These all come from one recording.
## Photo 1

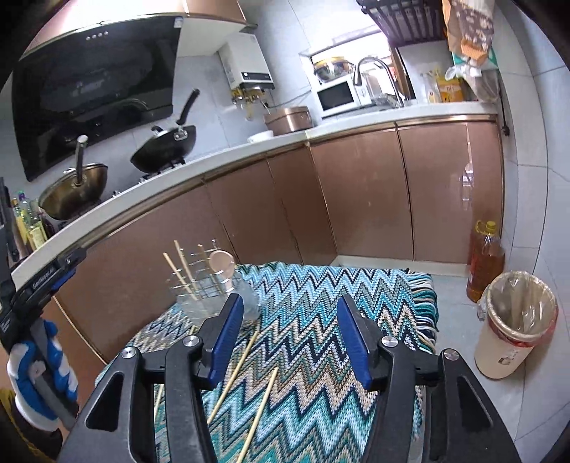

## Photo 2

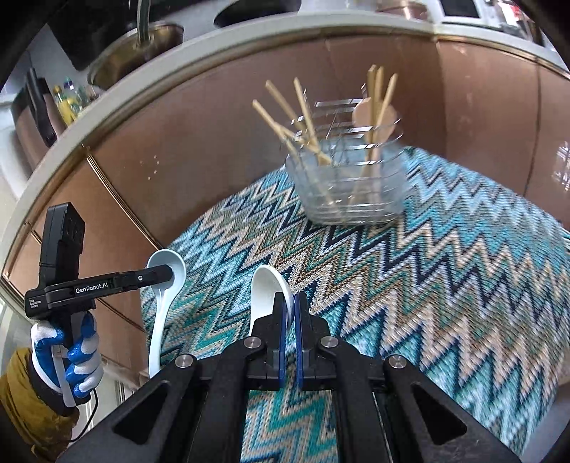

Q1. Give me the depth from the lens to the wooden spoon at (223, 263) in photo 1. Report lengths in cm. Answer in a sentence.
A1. From the lens, the wooden spoon at (223, 263) in photo 1 is about 38.2 centimeters away.

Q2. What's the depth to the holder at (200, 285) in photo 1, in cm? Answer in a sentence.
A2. In camera coordinates, the holder at (200, 285) in photo 1 has a depth of 38.7 centimeters.

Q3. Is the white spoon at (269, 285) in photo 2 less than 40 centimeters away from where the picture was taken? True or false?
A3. True.

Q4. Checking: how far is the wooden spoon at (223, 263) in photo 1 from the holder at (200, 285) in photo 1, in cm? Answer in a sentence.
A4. The straight-line distance between the wooden spoon at (223, 263) in photo 1 and the holder at (200, 285) in photo 1 is 6.6 centimeters.

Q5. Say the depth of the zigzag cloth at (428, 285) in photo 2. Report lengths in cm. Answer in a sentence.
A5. In camera coordinates, the zigzag cloth at (428, 285) in photo 2 has a depth of 19.0 centimeters.

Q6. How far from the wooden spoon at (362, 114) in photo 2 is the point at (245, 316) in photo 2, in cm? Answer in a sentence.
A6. As the crow flies, the point at (245, 316) in photo 2 to the wooden spoon at (362, 114) in photo 2 is 26.6 centimeters.

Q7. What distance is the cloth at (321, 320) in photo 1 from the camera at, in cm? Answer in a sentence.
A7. The estimated depth of the cloth at (321, 320) in photo 1 from the camera is 36.0 centimeters.

